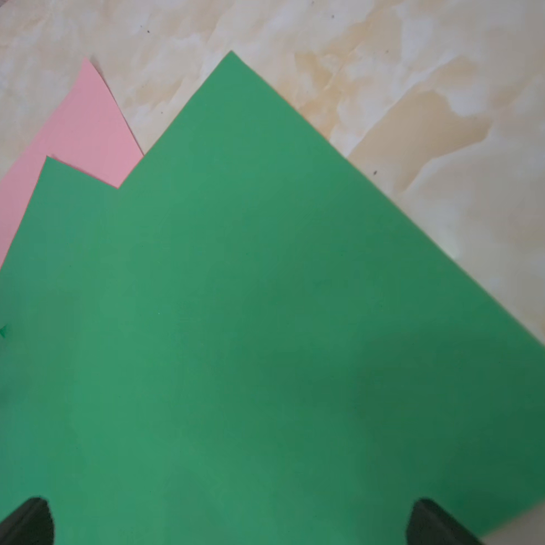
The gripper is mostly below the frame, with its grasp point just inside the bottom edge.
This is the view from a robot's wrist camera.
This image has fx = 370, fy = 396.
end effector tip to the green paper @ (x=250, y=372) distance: 5.2 centimeters
